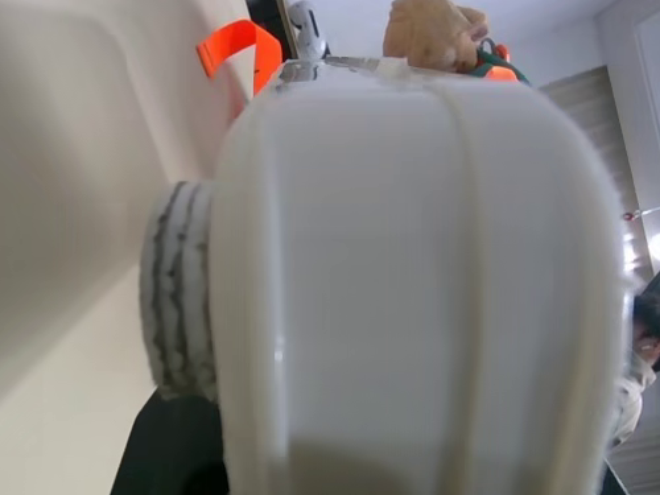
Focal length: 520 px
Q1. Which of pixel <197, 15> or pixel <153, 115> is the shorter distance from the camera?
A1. pixel <153, 115>

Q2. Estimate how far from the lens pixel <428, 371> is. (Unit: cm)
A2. about 5.8 centimetres

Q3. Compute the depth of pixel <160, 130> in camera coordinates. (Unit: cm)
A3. about 29.0 centimetres

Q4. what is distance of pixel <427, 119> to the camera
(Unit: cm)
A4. about 6.3 centimetres

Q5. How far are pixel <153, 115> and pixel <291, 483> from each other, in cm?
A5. about 26.7 centimetres

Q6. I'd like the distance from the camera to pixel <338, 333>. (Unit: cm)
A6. about 5.7 centimetres

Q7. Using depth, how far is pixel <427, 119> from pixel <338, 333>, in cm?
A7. about 2.7 centimetres

